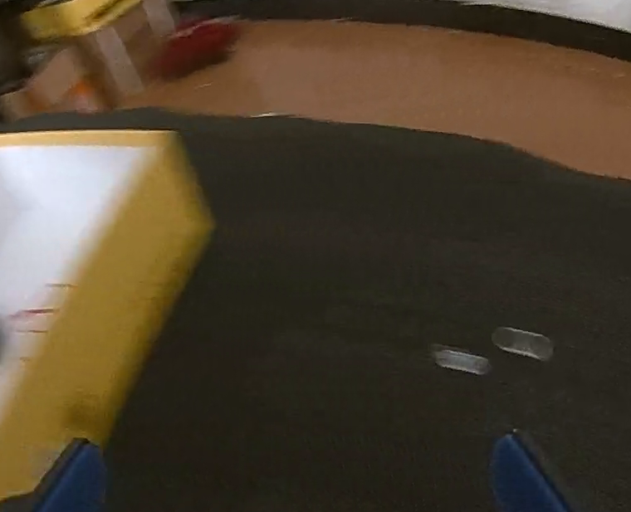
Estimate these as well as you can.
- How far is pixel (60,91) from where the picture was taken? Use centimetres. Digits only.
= 122.0
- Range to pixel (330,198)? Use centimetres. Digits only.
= 45.6
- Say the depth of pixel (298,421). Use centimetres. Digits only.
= 33.3
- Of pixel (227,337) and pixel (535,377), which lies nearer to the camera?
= pixel (535,377)
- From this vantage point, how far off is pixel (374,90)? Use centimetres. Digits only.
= 134.3
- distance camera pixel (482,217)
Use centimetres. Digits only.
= 42.0
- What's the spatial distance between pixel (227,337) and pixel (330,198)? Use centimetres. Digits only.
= 15.7
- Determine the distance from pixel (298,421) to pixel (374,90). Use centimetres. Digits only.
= 117.1
